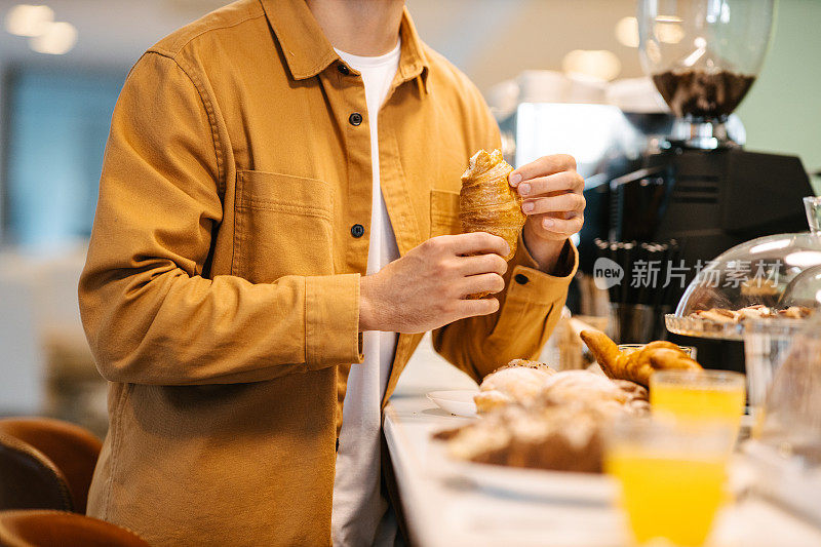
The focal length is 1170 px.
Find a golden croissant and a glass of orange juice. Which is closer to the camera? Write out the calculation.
Golden croissant: pixel (636, 358), depth ≈ 146.0 cm
Glass of orange juice: pixel (669, 476), depth ≈ 101.8 cm
Comparison: 101.8 < 146.0
Closer: glass of orange juice
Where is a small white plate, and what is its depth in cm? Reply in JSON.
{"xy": [538, 482], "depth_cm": 108.7}
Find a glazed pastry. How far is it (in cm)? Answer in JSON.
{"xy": [533, 438], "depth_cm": 112.7}
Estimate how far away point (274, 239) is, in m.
1.65
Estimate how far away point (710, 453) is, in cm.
102.2
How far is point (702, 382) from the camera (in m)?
1.22
